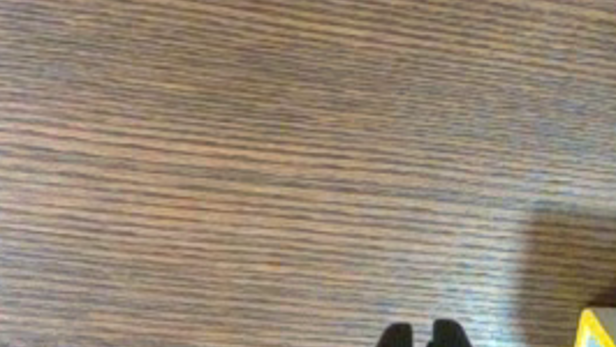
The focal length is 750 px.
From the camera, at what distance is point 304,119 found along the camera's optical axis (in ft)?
0.498

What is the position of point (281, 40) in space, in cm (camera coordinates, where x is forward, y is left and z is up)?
(14.7, 0.5, 2.6)

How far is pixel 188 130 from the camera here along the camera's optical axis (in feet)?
0.500

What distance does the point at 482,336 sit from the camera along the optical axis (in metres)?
0.169

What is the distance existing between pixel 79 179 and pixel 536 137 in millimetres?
92

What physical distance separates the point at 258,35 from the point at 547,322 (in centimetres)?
9.1

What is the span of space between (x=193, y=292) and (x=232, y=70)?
4.8 cm

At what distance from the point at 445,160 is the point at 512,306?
3.8 cm

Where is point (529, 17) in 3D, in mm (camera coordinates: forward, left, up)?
(145, -44, 31)

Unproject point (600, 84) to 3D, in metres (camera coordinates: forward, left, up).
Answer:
(0.150, -0.061, 0.018)

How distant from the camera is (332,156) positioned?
154 millimetres

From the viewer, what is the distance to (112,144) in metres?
0.153

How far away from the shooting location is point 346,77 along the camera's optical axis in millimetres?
149

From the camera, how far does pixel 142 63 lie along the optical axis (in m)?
0.148

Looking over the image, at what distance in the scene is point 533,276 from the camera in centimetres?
16.4

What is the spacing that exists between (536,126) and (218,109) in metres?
0.065

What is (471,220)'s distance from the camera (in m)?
0.160

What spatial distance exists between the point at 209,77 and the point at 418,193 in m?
0.048
